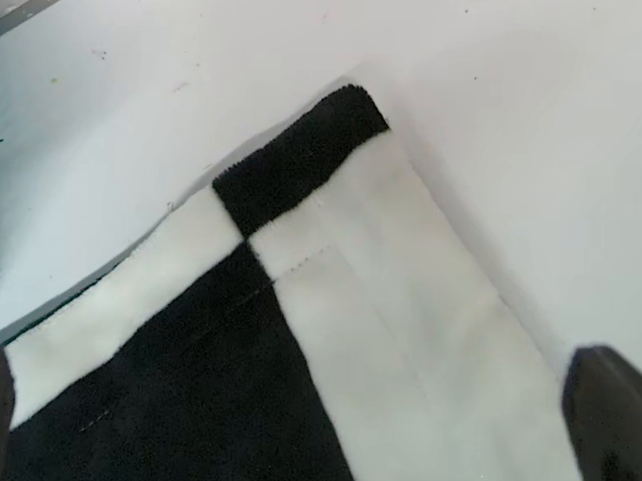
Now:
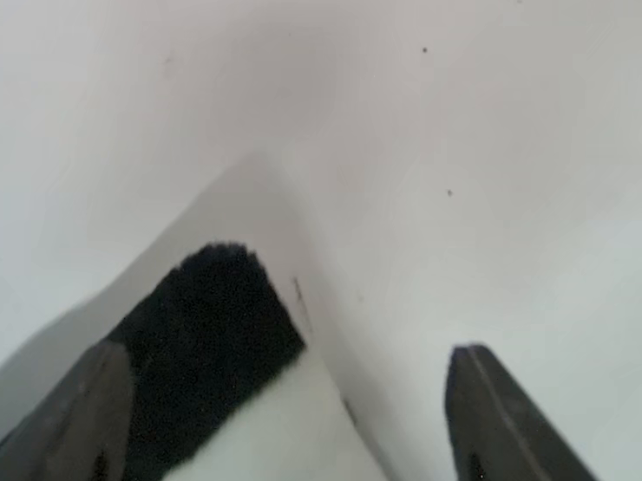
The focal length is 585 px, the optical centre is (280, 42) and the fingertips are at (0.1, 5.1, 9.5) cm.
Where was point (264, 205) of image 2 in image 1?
[376, 77]
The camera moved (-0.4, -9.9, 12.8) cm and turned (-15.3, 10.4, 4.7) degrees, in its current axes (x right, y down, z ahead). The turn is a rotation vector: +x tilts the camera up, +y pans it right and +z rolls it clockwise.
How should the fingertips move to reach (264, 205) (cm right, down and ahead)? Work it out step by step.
Same point in image 1: (376, 77)
Lens distortion: small
Without the rotation = (376, 77) rotated by (15.3, -10.4, -4.7) degrees = (265, -84)
Shift in y = -84 - 205 = -289 px
Pixels from centre = -84 - 42 = -126 px
Depth = (focal length * move down - pixels from centre * move ahead) / shift = (585 * (-9.9) - (-126) * 12.8) / (-289) = (-5791.5 - (-1612.8)) / (-289) = -4178.7 / (-289) = 14.5 cm
Right of the camera: about -0.4 cm
Down from the camera: about 3.8 cm
Offset = (right, down, depth) - fingertips = (-0.4, 3.8, 14.5) - (0.1, 5.1, 9.5) = (-0.5, -1.3, 5.0) cm
Between the fingers? no
